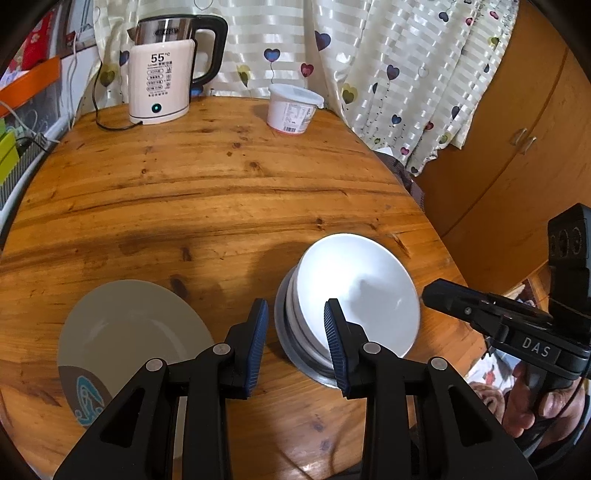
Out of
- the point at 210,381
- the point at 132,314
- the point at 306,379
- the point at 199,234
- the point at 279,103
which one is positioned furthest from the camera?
the point at 279,103

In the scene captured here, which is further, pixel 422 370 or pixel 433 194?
pixel 433 194

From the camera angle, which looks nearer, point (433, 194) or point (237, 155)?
point (237, 155)

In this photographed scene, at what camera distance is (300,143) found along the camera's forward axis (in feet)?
1.391

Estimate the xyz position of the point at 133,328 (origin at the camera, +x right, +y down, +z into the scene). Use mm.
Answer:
(-132, 66, 143)

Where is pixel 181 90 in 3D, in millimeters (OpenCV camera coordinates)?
(-229, -319, 338)

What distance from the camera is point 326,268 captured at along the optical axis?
17.2 cm

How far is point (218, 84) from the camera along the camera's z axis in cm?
46.9

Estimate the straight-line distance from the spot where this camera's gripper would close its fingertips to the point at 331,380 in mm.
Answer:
74

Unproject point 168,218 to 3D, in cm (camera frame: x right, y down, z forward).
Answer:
(-14.9, -3.5, 23.9)

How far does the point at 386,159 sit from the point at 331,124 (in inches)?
13.66

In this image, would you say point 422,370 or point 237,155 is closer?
point 422,370

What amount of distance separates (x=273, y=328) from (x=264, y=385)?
2.22 inches

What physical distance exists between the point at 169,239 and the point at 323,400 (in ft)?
0.751

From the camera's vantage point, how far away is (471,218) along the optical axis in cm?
78.1

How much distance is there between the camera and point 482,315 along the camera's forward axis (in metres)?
0.108

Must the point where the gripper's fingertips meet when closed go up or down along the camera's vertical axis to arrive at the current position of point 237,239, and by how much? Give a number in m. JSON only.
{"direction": "up", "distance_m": 0.044}

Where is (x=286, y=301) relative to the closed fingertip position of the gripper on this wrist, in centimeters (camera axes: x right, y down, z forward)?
(-0.5, 0.5, 3.3)

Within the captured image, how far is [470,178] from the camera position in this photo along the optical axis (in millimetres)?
744

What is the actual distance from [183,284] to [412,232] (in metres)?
0.361

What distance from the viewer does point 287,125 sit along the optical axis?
16.47 inches

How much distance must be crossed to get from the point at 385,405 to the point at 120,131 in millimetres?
536

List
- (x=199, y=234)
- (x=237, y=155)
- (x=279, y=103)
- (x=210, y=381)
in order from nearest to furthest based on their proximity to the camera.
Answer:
(x=210, y=381)
(x=199, y=234)
(x=237, y=155)
(x=279, y=103)

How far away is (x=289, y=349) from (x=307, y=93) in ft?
1.570

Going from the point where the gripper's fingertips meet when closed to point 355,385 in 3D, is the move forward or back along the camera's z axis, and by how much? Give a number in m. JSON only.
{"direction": "back", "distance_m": 0.066}

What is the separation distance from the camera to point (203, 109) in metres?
0.428

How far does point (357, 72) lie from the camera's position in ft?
1.794
